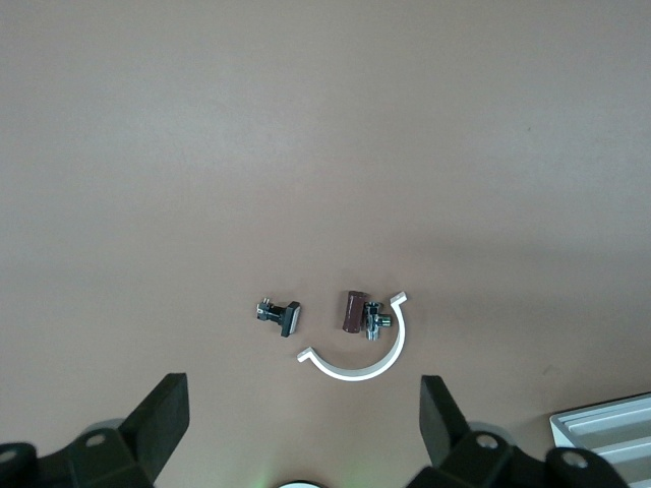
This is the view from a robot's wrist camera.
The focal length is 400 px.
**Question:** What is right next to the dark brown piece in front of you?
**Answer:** A small dark part with a shiny metallic bit is right next to the dark brown piece.

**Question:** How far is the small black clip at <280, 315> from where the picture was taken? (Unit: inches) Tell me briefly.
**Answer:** I'd estimate 24.4 inches.

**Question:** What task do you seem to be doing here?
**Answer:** Picking up small parts

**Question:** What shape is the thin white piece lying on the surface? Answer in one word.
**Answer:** Arc

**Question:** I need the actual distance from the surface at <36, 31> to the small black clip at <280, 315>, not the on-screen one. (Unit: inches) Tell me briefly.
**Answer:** I'd say 21.9 inches.

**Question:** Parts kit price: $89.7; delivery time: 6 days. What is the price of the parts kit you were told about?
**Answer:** The parts kit costs $89.7.

